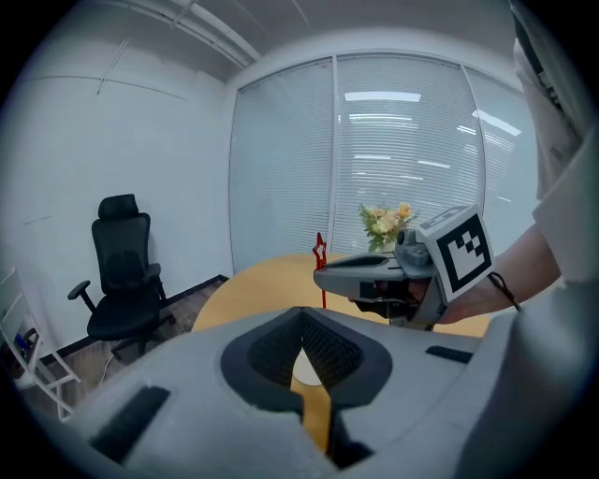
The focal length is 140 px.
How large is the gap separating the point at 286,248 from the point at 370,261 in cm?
108.5

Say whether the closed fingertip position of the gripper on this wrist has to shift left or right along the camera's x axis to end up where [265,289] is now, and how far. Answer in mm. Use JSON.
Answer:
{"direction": "left", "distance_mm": 124}

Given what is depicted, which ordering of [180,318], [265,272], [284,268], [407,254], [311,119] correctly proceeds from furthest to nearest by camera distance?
[180,318]
[311,119]
[284,268]
[265,272]
[407,254]

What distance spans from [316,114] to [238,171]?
0.92 m

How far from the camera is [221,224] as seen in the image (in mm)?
1514

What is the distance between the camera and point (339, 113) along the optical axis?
82.5 cm

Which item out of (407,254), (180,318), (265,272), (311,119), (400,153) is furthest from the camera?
(180,318)

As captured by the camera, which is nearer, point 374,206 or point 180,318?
point 374,206

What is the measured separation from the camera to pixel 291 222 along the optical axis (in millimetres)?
1173

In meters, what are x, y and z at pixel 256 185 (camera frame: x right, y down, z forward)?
(-0.400, -0.498, 1.243)

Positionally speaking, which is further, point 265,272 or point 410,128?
point 410,128

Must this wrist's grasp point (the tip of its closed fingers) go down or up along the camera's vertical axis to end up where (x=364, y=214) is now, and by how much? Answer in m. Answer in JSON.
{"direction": "up", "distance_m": 0.138}

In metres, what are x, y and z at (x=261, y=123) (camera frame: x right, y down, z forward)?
(-0.360, -1.097, 1.089)

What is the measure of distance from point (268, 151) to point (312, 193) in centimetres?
57.8

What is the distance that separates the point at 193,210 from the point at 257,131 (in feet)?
3.50

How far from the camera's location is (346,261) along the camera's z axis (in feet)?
0.62

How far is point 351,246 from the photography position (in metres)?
1.02

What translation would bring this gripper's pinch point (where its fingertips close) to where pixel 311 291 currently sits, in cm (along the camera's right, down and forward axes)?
(3.1, 12.5, 35.0)

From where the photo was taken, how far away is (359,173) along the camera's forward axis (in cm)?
88.5

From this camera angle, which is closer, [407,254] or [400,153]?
[407,254]

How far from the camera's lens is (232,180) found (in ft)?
4.45

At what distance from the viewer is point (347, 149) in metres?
0.88

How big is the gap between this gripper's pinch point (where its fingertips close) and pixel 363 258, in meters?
0.12

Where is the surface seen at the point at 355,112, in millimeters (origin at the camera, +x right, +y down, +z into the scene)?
(403, -919, 783)

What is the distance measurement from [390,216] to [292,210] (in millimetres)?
848

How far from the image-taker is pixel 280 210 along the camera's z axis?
1194 millimetres

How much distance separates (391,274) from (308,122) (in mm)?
1256
